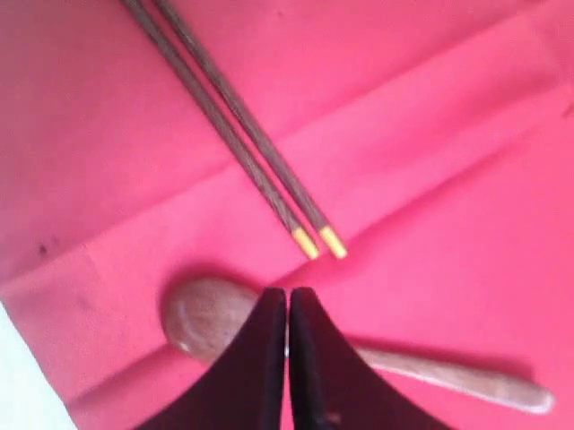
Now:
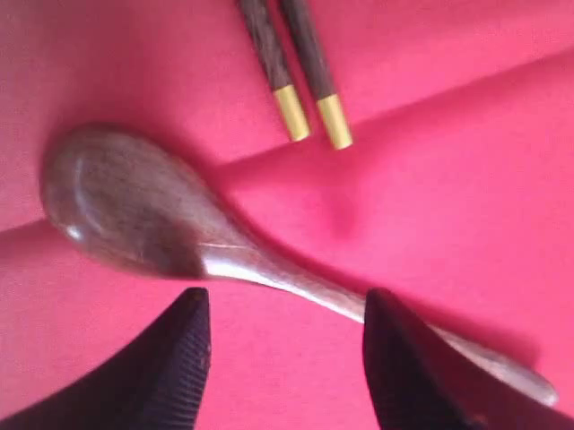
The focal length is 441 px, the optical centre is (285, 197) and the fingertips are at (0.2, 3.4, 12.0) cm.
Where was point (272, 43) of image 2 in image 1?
[284, 208]
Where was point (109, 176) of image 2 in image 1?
[203, 306]
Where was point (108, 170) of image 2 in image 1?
[201, 303]
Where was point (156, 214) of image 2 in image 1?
[235, 323]
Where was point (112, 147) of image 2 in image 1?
[201, 289]
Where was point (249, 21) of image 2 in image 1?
[269, 199]
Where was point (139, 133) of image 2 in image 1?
[215, 276]
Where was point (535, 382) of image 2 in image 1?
[532, 389]
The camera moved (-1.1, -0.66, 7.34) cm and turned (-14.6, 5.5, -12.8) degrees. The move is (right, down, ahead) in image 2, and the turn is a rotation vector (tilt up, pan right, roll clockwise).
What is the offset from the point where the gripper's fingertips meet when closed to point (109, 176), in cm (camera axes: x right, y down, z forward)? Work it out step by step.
Match in image 1: (203, 306)
Lens distortion: small
With the camera's turn undone = (203, 306) rotated by (14.6, -5.5, 12.8) degrees = (151, 168)
Disparity in x = 151 - 109 = 42 px
Pixels from centre = 151 - 285 = -134 px
Depth = (focal length * move right - pixels from centre * move ahead) / disparity = (441 * (-1.1) - (-134) * 7.34) / 42 = (-485.1 - (-983.56)) / 42 = 498.46 / 42 = 11.9 cm
Right of the camera = (x - centre x) * depth / focal length = (109 - 285) * 11.9 / 441 = -4.7 cm
Down from the camera = (y - centre y) * depth / focal length = (176 - 197) * 11.9 / 441 = -0.6 cm
Offset = (right, down, depth) - fingertips = (-4.7, -0.6, 11.9) - (0.2, 3.4, 12.0) = (-4.9, -4.0, -0.1) cm
Between the fingers? no
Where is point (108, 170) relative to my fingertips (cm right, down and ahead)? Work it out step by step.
Match in image 1: (201, 303)
Lens distortion: small
With the camera's turn undone = (201, 303) rotated by (14.6, -5.5, 12.8) degrees = (150, 165)
Disparity in x = 150 - 108 = 42 px
Pixels from centre = 150 - 285 = -135 px
Depth = (focal length * move right - pixels from centre * move ahead) / disparity = (441 * (-1.1) - (-135) * 7.34) / 42 = (-485.1 - (-990.9)) / 42 = 505.8 / 42 = 12.0 cm
Right of the camera = (x - centre x) * depth / focal length = (108 - 285) * 12.0 / 441 = -4.8 cm
Down from the camera = (y - centre y) * depth / focal length = (170 - 197) * 12.0 / 441 = -0.7 cm
Offset = (right, down, depth) - fingertips = (-4.8, -0.7, 12.0) - (0.2, 3.4, 12.0) = (-5.0, -4.1, 0.0) cm
Between the fingers? no
